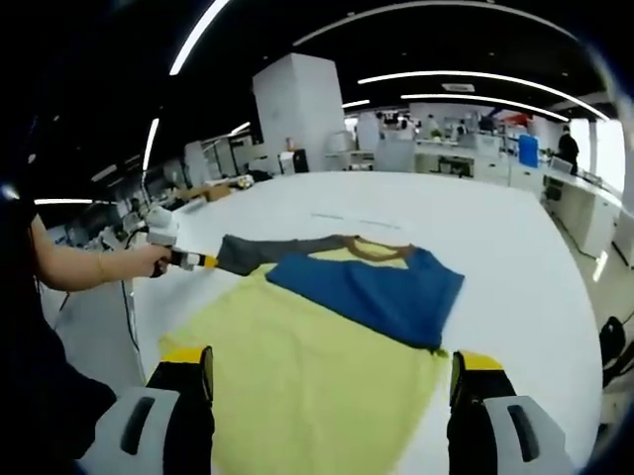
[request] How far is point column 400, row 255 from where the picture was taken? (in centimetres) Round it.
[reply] 36 centimetres
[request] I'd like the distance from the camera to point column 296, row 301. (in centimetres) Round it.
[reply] 31 centimetres
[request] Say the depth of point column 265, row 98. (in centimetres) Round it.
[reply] 251 centimetres
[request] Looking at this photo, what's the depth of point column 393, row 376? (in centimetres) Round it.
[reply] 18 centimetres
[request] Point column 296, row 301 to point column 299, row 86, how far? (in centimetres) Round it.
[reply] 307 centimetres
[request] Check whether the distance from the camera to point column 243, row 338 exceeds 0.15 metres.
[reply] Yes
